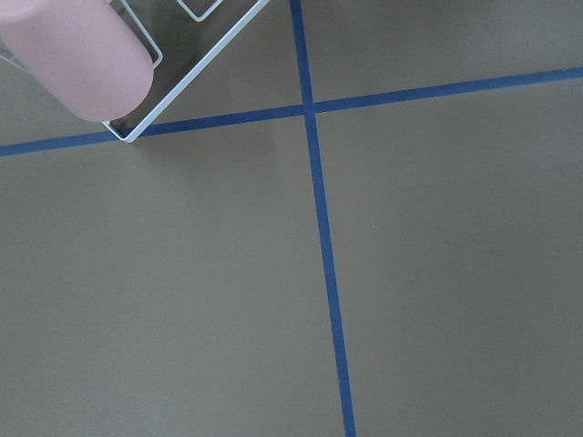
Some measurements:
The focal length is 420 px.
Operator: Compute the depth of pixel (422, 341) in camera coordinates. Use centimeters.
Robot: It's 39 centimeters away.
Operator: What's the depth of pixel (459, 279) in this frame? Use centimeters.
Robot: The depth is 39 centimeters.
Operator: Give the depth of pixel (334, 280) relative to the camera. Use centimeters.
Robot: Approximately 39 centimeters.
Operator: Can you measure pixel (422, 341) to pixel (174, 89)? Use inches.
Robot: I get 13 inches.
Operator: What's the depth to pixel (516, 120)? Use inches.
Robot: It's roughly 15 inches from the lens.
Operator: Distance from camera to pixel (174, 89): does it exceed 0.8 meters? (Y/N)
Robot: N
